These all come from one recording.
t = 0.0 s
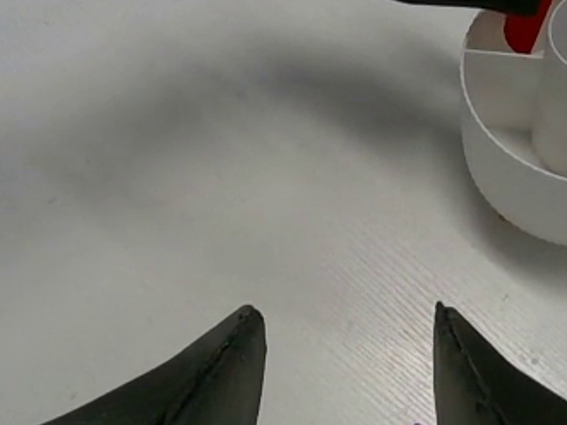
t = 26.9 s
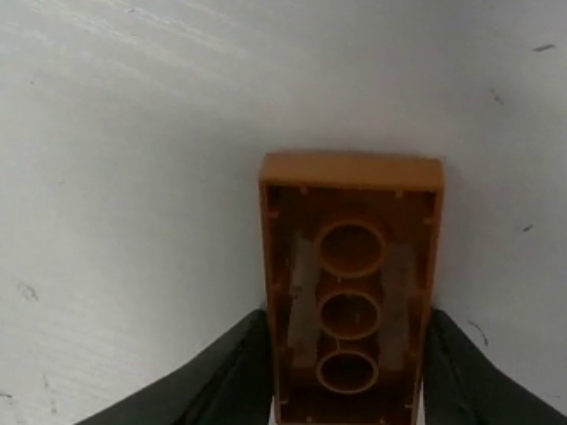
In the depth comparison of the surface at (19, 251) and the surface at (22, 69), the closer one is the surface at (22, 69).
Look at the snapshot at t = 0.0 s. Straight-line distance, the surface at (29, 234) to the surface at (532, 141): 13.4 inches.
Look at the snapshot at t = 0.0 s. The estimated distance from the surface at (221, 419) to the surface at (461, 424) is 1.6 inches.
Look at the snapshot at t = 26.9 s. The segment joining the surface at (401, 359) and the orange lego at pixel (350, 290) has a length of 1.0 inches.
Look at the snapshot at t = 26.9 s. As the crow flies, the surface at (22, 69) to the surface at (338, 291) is 2.6 inches.
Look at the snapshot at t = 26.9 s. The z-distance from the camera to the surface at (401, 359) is 5.5 inches.
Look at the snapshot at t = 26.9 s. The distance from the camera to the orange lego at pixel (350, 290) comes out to 4.9 inches.
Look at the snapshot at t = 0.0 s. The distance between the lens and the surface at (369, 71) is 19.1 inches.
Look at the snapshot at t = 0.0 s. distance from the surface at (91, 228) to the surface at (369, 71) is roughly 8.7 inches
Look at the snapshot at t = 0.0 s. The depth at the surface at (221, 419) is 4.4 inches.
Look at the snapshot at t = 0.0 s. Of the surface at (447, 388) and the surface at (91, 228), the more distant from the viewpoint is the surface at (91, 228).
